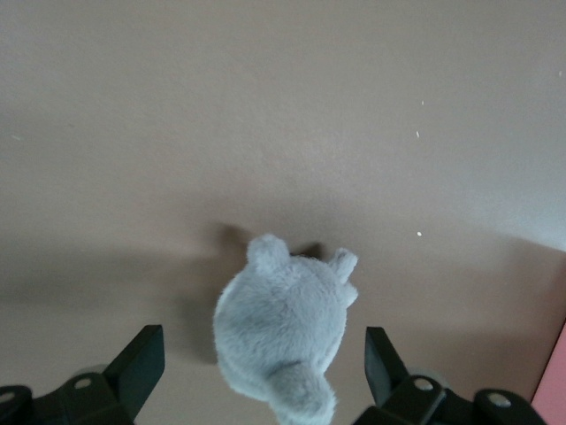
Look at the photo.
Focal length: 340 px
> Where along the depth axis is the spot at column 162, row 322, counting from the camera in mm? Leave out the unit.
224
> How far is the spot at column 328, row 181 located from the spot at column 306, row 27 in mm? Leave out the unit.
103
> Is the spot at column 399, row 197 or is the spot at column 246, row 157 the farther one from the camera?
spot at column 399, row 197
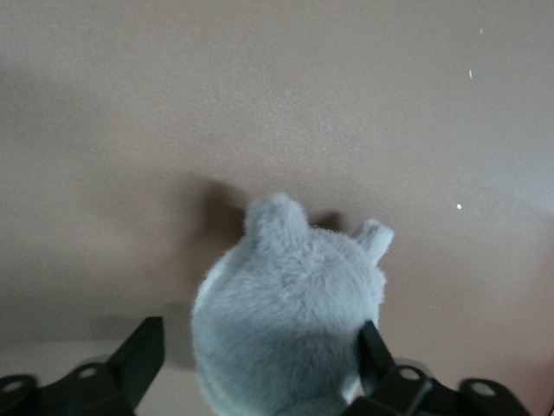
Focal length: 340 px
> Where along the depth axis is the spot at column 450, row 371, counting from the camera in mm? Leave out the unit.
276
> How far is the spot at column 307, row 380 located from the spot at column 342, row 230 in mm? Leave out the unit.
94
> Is the spot at column 495, row 401 or is the spot at column 342, row 230 the farther one from the camera?
spot at column 342, row 230
